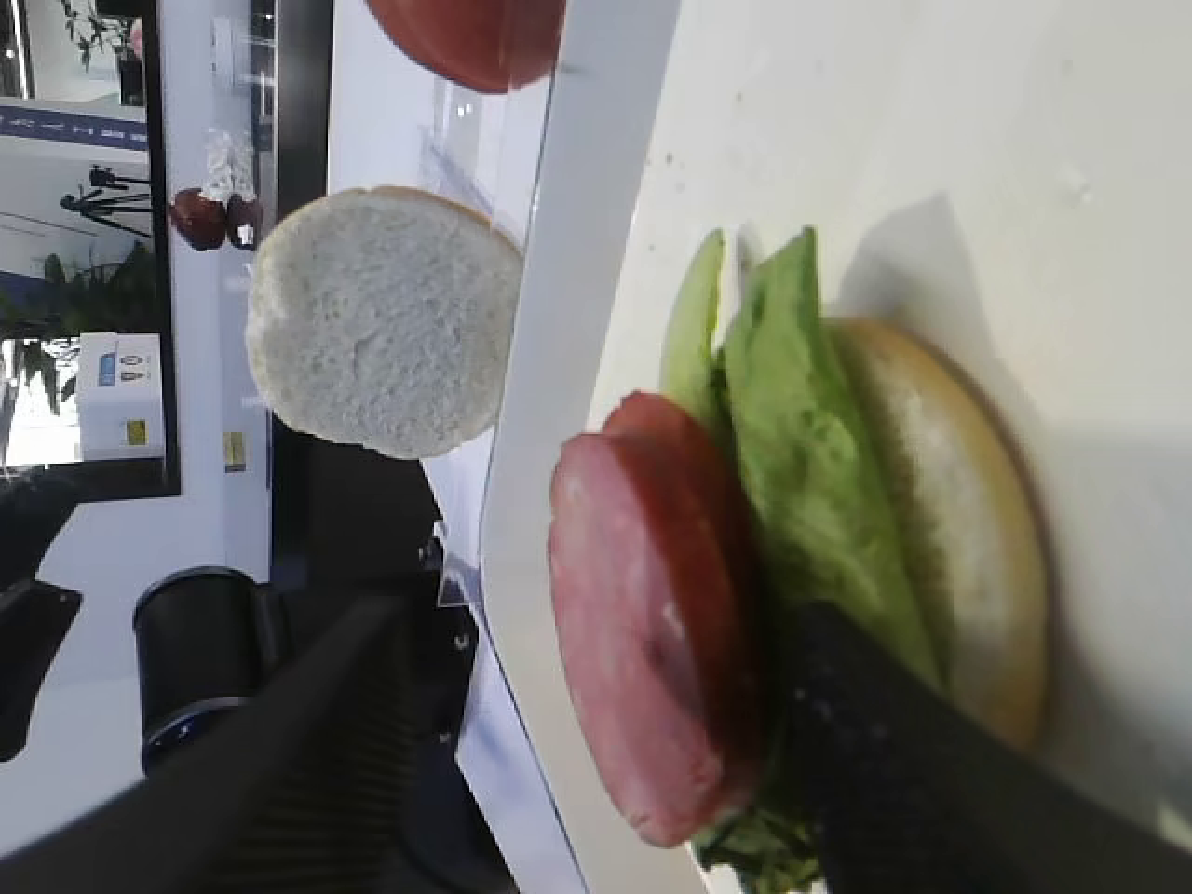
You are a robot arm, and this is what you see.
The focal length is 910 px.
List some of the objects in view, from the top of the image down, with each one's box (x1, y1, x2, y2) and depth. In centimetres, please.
red tomato: [367, 0, 564, 93]; 23.1 cm
white cutting board: [592, 0, 1192, 825]; 12.9 cm
bread bun slice: [246, 188, 522, 458]; 27.1 cm
green lettuce leaf: [725, 229, 941, 687]; 13.0 cm
bread bun slice: [833, 318, 1049, 749]; 12.1 cm
black cylindrical cup: [134, 568, 264, 773]; 43.8 cm

